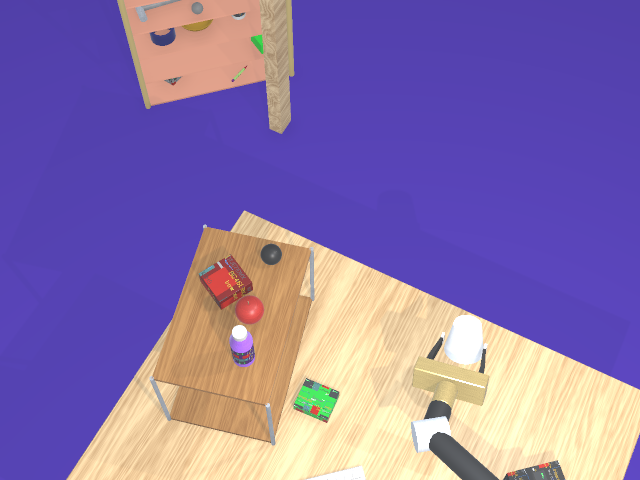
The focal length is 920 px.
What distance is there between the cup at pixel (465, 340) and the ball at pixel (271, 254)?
The distance is about 0.46 metres.

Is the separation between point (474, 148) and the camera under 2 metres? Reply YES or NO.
NO

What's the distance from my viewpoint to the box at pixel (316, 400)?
2.12 metres or so.

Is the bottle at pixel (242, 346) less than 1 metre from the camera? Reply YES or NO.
NO

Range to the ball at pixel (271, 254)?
Maybe 1.99 metres.

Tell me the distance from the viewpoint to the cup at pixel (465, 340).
Approximately 1.96 metres.

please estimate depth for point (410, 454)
Close to 2.08 metres.

